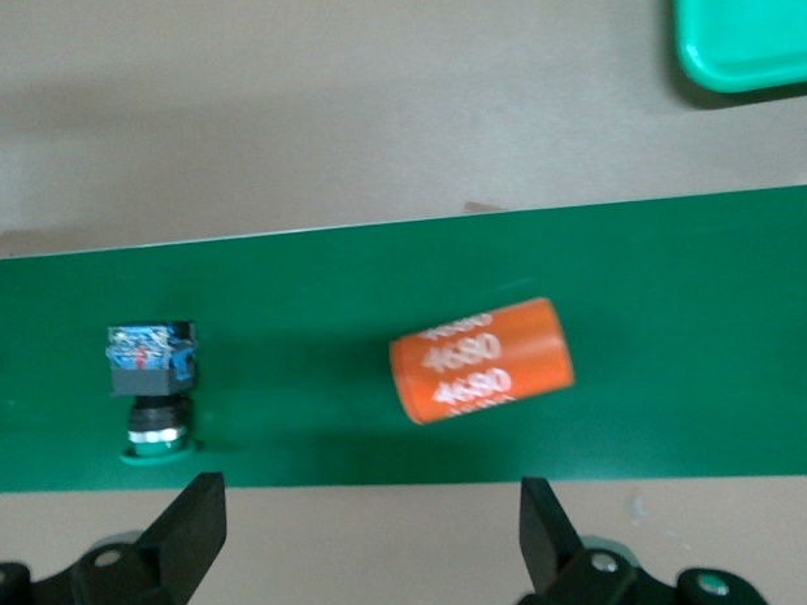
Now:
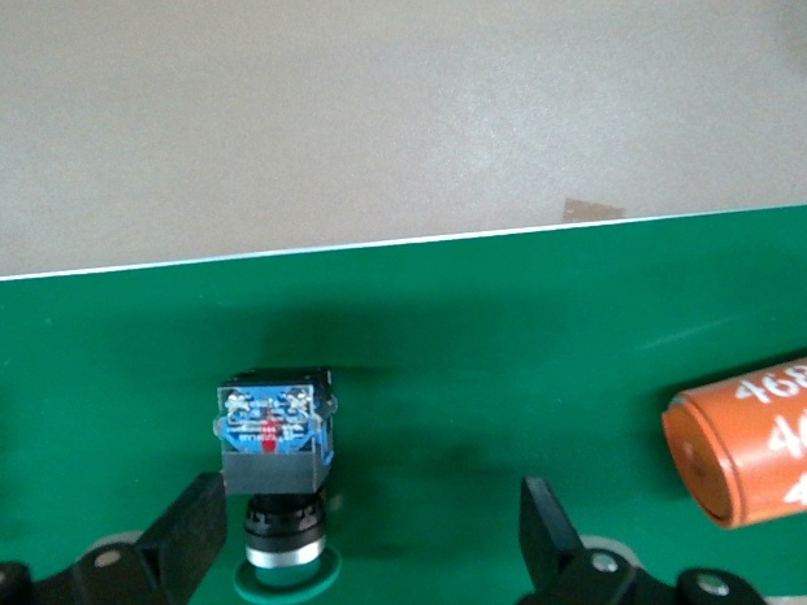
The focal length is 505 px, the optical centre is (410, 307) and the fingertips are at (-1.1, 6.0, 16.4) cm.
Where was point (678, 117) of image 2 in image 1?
[547, 141]
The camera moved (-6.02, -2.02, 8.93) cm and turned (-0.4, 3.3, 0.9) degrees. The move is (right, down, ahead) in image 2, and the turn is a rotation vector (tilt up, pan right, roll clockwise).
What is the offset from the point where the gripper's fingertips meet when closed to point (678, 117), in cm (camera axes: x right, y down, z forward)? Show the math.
In image 1: (547, 141)
Lens distortion: small
With the camera's turn undone = (547, 141) rotated by (0.4, -3.3, -0.9) degrees = (514, 137)
Parallax in x = 514 - 678 = -164 px
Pixels from centre = 514 - 410 = 104 px
Depth = (focal length * move right - pixels from centre * move ahead) / parallax = (505 * (-6.02) - 104 * 8.93) / (-164) = (-3040.1 - 928.72) / (-164) = -3968.82 / (-164) = 24.2 cm
Right of the camera ≈ 13.0 cm
Down from the camera ≈ -9.2 cm
From the fingertips = (right, down, depth) - fingertips = (13.0, -9.2, 24.2) - (-1.1, 6.0, 16.4) = (14.1, -15.2, 7.8) cm
Between the fingers? no
